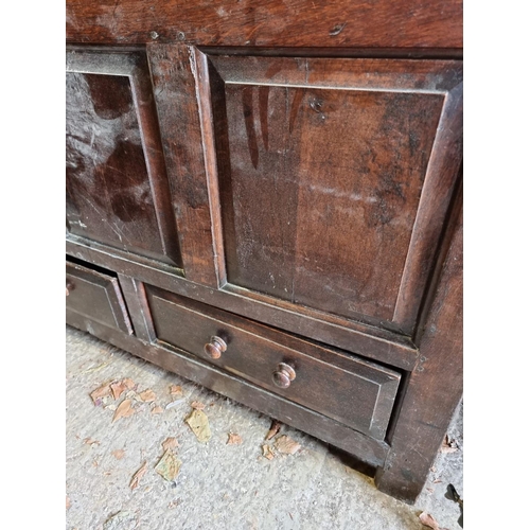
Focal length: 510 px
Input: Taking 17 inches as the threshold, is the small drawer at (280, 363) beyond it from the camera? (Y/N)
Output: Y
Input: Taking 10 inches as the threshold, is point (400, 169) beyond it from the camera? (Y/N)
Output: Y
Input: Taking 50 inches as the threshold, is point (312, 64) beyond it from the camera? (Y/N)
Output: N
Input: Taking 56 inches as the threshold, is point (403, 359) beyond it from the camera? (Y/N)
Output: N
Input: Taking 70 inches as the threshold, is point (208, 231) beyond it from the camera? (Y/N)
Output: N
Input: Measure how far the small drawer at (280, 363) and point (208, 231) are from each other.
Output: Estimated: 0.266 metres.
